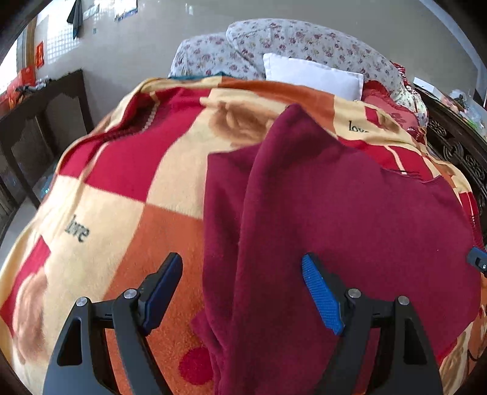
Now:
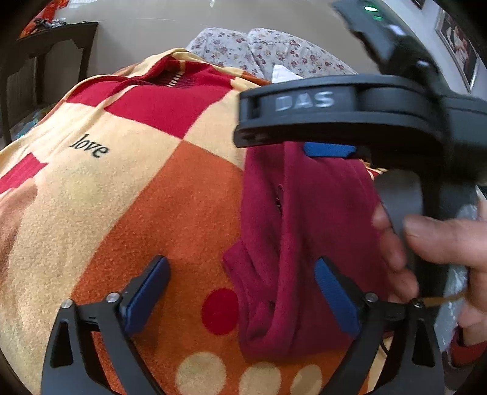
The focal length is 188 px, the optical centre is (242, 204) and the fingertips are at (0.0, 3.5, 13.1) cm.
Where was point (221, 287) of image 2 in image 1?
[195, 347]
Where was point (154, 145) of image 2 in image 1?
[123, 216]
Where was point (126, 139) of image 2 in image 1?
[102, 216]
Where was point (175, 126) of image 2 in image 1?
[138, 189]
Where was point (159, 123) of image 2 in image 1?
[126, 189]
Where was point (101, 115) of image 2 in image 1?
[83, 190]
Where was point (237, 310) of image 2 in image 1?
[211, 366]
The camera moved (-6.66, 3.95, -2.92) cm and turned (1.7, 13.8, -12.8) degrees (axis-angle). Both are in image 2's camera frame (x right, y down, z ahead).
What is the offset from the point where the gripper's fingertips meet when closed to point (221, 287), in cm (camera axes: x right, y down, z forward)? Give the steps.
Match in image 1: (195, 347)
Lens distortion: too large to triangulate
Estimated depth ~ 11.6 cm
Right of the camera ~ -1.4 cm
Down from the camera ~ 5.5 cm
From the fingertips = (right, down, depth) - fingertips = (-1.4, 5.5, 11.6) - (0.0, 3.5, 13.1) = (-1.4, 2.0, -1.5) cm
Would the fingertips close on that exact spot? maybe
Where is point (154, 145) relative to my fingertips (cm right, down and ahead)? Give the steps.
Match in image 1: (123, 216)
Lens distortion: too large to triangulate
Estimated depth ~ 14.9 cm
Right of the camera ~ -7.9 cm
Down from the camera ~ -5.3 cm
From the fingertips = (right, down, depth) - fingertips = (-7.9, -5.3, 14.9) - (0.0, 3.5, 13.1) = (-7.9, -8.8, 1.8) cm
Would the fingertips close on that exact spot? no
